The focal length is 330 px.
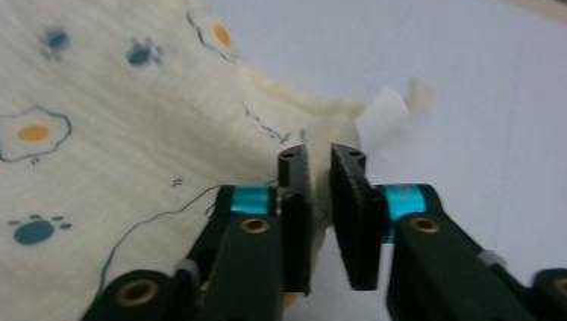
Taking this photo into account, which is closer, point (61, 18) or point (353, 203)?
point (353, 203)

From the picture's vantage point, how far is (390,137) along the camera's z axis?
0.15 metres

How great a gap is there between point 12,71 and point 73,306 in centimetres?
10.7

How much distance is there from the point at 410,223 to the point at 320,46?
0.436ft

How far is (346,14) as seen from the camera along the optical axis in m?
0.20

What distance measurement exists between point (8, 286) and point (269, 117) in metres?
0.10

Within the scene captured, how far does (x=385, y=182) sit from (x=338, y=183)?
0.165ft

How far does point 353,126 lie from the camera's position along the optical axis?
12.8 centimetres

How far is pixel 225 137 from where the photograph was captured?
10.6 cm

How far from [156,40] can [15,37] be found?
74mm

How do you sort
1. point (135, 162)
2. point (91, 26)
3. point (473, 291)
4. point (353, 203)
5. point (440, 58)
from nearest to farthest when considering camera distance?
point (473, 291) → point (353, 203) → point (135, 162) → point (91, 26) → point (440, 58)

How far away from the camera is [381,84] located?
0.17 metres

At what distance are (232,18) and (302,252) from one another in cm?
14.8

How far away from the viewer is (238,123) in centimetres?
10.8

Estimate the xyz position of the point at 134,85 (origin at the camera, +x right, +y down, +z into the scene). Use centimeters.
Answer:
(-5.2, -2.6, 11.6)

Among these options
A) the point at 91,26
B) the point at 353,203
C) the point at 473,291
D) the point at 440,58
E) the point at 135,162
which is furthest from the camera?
the point at 440,58

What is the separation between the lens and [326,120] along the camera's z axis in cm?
13.2

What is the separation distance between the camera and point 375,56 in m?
0.18

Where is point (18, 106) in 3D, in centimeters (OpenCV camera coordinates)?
(-10.2, -2.1, 12.6)

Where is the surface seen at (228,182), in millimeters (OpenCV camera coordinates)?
(-18, 7, 109)

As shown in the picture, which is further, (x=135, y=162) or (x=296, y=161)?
(x=135, y=162)

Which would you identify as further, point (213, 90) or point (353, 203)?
point (213, 90)

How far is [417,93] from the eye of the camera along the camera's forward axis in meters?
0.17
